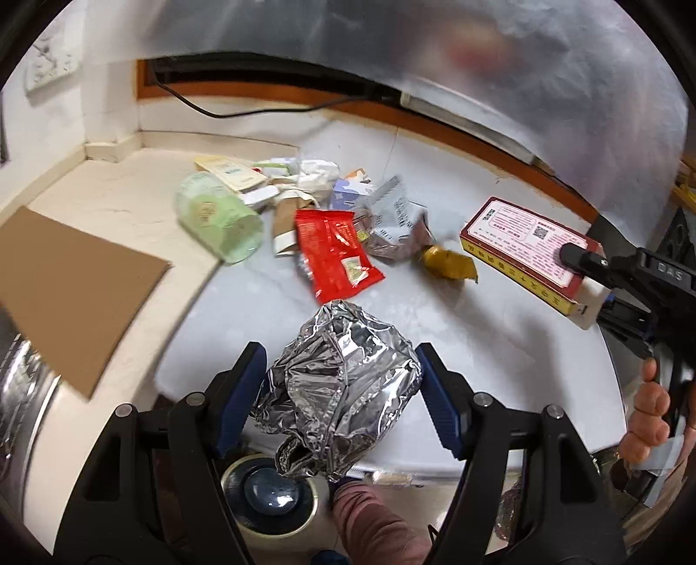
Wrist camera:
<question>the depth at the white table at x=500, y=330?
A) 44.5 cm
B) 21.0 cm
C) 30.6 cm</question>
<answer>C</answer>
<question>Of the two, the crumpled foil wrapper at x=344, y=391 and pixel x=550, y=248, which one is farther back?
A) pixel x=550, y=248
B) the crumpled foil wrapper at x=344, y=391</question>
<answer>A</answer>
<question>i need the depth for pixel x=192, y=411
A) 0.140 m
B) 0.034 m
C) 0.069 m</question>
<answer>C</answer>
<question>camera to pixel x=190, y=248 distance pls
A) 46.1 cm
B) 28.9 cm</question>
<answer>B</answer>
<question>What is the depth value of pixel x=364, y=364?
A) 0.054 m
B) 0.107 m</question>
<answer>B</answer>
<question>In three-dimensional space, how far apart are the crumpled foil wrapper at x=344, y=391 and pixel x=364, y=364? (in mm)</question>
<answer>15 mm</answer>
